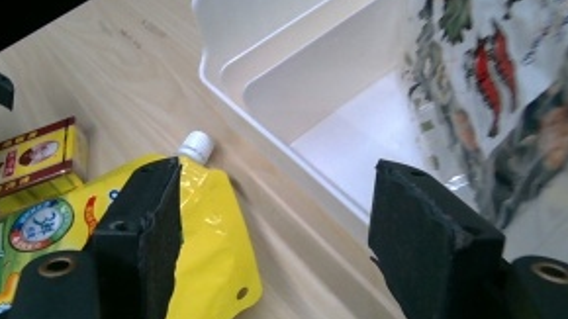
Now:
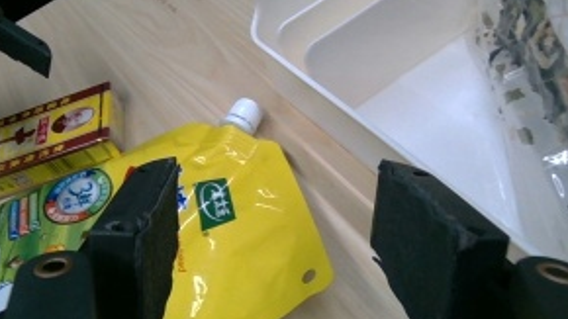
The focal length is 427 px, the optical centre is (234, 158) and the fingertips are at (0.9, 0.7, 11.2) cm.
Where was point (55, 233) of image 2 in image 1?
[18, 261]
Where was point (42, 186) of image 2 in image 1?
[8, 217]
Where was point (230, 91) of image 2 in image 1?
[186, 123]
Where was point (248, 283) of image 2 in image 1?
[192, 301]
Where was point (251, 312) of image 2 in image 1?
out of view
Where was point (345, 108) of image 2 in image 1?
[276, 142]
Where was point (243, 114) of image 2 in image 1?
[195, 146]
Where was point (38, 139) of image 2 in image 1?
[5, 172]
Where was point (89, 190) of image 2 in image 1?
[52, 219]
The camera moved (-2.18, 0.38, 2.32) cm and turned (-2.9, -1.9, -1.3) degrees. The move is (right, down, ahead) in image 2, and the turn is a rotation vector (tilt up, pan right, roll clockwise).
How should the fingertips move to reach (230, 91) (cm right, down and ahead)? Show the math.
Match in image 1: (186, 123)
Lens distortion: small
Corrected for the turn = (186, 123) rotated by (2.9, 1.9, 1.3) degrees = (201, 100)
Shift in x = 201 − 230 = -29 px
Pixels from centre = 201 − 234 = -33 px
Depth = (focal length × move right − pixels from centre × move ahead) ÷ shift = (427 × (-2.18) − (-33) × 2.32) ÷ (-29) = (-930.86 − (-76.56)) ÷ (-29) = -854.3 ÷ (-29) = 29.5 cm
Right of the camera = (x − centre x) × depth ÷ focal length = (230 − 234) × 29.5 ÷ 427 = -0.3 cm
Down from the camera = (y − centre y) × depth ÷ focal length = (91 − 158) × 29.5 ÷ 427 = -4.6 cm
From the fingertips = (right, down, depth) − fingertips = (-0.3, -4.6, 29.5) − (0.9, 0.7, 11.2) = (-1.2, -5.3, 18.3) cm
Between the fingers? no
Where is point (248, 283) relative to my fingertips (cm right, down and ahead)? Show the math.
Match in image 1: (192, 301)
Lens distortion: small
Corrected for the turn = (192, 301) rotated by (2.9, 1.9, 1.3) degrees = (204, 276)
Shift in x = 204 − 248 = -44 px
Pixels from centre = 204 − 234 = -30 px
Depth = (focal length × move right − pixels from centre × move ahead) ÷ shift = (427 × (-2.18) − (-30) × 2.32) ÷ (-44) = (-930.86 − (-69.6)) ÷ (-44) = -861.26 ÷ (-44) = 19.6 cm
Right of the camera = (x − centre x) × depth ÷ focal length = (248 − 234) × 19.6 ÷ 427 = 0.6 cm
Down from the camera = (y − centre y) × depth ÷ focal length = (283 − 158) × 19.6 ÷ 427 = 5.7 cm
From the fingertips = (right, down, depth) − fingertips = (0.6, 5.7, 19.6) − (0.9, 0.7, 11.2) = (-0.3, 5.0, 8.4) cm
Between the fingers? no
